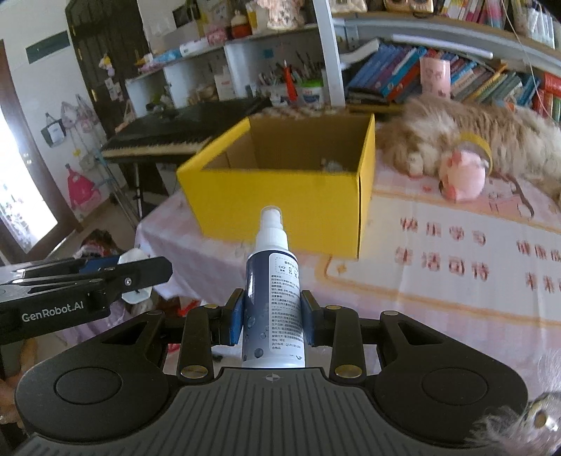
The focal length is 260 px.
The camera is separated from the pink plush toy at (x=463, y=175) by 0.321 m.
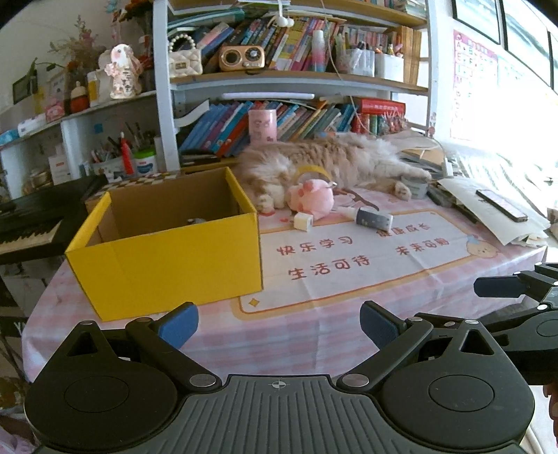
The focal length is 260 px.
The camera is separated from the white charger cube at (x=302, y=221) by 0.480 m.
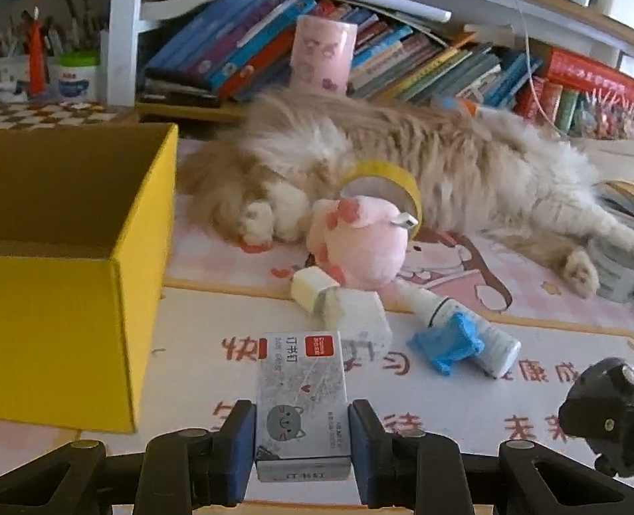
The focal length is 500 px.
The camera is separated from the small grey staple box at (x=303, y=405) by 0.139 m.
